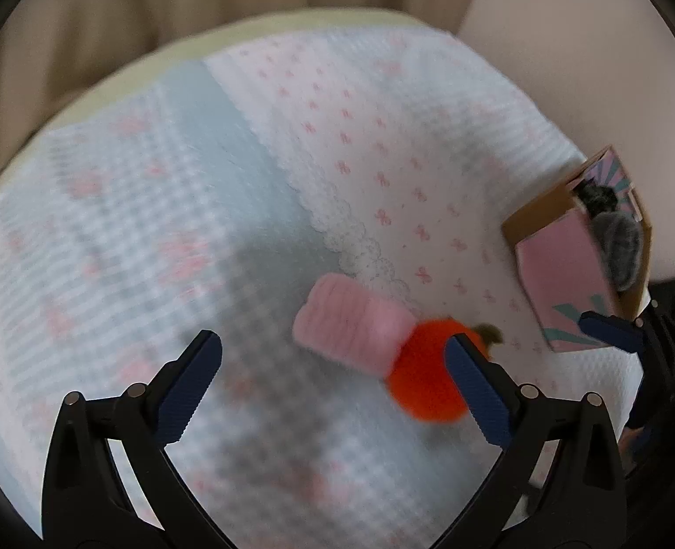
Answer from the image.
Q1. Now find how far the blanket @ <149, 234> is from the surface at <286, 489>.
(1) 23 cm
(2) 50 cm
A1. (1) 23 cm

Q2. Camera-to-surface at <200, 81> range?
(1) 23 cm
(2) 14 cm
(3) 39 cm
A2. (1) 23 cm

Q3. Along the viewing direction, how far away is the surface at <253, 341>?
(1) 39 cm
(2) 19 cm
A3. (2) 19 cm

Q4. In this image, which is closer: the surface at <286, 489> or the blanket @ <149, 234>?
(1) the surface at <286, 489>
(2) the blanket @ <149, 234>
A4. (1) the surface at <286, 489>

